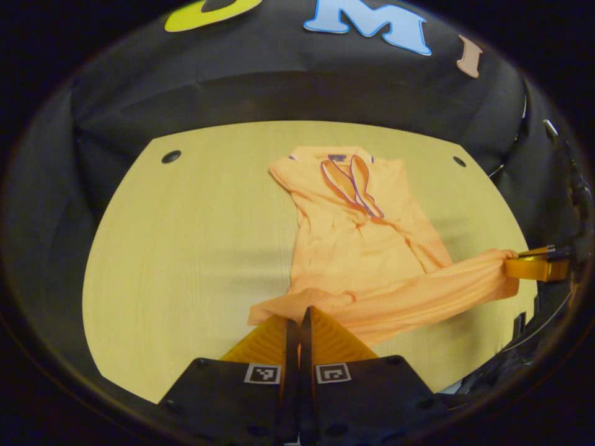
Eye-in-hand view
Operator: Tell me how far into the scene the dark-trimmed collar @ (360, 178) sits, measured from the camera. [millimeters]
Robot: 354 mm
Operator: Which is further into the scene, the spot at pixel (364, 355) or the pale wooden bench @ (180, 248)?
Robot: the pale wooden bench @ (180, 248)
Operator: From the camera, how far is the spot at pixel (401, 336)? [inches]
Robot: 8.1 in
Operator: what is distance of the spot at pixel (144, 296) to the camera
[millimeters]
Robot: 224 mm
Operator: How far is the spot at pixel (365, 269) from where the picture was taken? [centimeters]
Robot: 26.7 cm
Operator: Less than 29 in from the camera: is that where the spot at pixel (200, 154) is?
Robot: yes
